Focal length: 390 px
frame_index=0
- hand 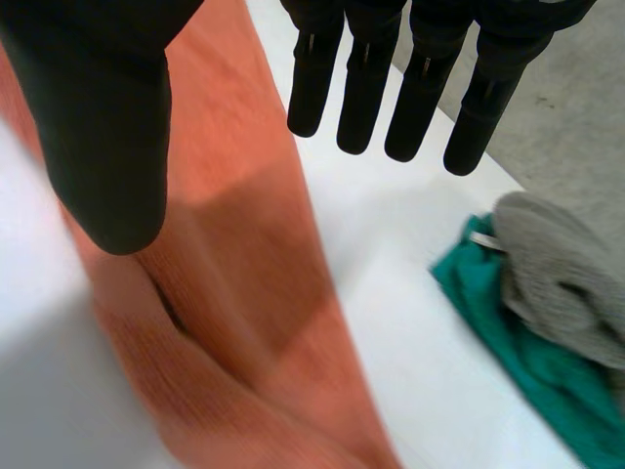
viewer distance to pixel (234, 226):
9.4 inches
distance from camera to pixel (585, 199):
23.6 inches
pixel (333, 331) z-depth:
9.2 inches
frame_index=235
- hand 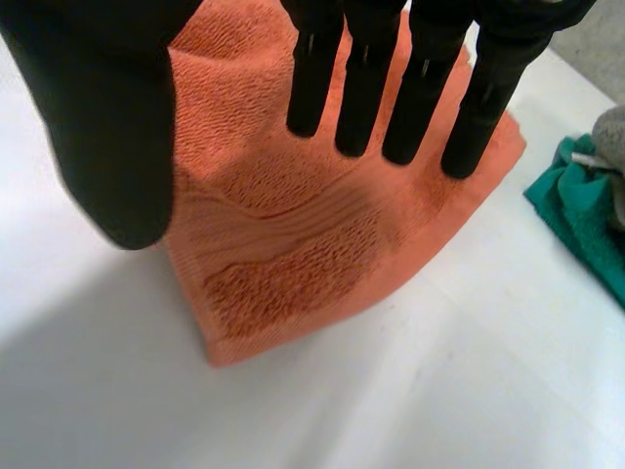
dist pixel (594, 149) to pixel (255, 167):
12.4 inches
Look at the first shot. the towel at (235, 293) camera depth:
8.3 inches
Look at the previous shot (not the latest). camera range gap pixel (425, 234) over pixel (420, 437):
5.5 inches
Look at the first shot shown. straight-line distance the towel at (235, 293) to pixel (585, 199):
24.4 inches
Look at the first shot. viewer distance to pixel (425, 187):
16.6 inches
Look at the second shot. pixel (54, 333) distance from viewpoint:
5.4 inches
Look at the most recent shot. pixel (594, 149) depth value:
13.2 inches
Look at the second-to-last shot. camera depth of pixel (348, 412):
8.1 inches
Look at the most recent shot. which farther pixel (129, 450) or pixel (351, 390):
Pixel (351, 390)
